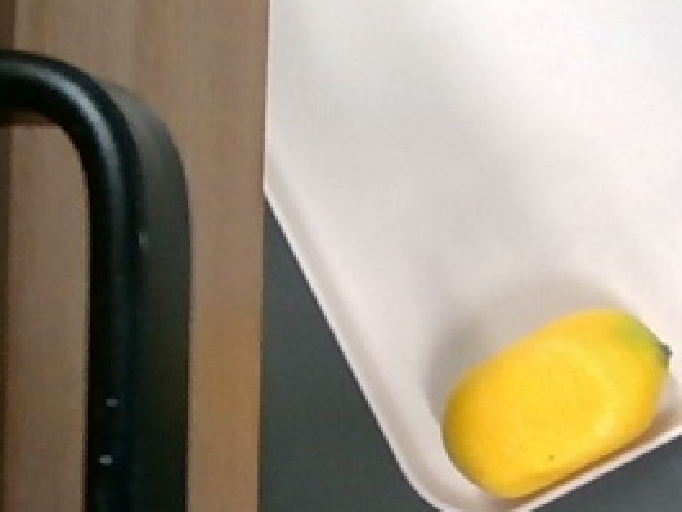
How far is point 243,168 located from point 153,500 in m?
0.114

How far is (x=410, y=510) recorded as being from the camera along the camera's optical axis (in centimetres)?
38.2

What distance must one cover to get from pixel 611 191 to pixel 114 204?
267 mm

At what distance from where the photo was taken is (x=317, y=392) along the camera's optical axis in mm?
399

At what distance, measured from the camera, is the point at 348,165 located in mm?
396

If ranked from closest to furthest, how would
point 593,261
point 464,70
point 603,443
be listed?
point 603,443
point 593,261
point 464,70

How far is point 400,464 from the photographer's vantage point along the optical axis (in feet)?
1.235

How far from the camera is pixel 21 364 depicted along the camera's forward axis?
154 millimetres

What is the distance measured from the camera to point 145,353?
0.119m

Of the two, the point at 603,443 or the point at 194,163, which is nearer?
the point at 194,163

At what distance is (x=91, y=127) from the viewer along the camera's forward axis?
125mm

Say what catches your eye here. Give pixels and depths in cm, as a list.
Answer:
- black bar handle (124, 482): 11.5 cm

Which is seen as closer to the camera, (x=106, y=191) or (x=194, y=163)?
(x=106, y=191)

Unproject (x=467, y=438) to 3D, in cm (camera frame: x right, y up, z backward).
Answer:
(4.3, -6.2, -33.3)

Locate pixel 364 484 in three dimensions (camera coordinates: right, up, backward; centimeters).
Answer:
(0.9, -9.0, -39.0)

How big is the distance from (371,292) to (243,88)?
17.4 cm

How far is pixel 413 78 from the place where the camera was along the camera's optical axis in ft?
1.274
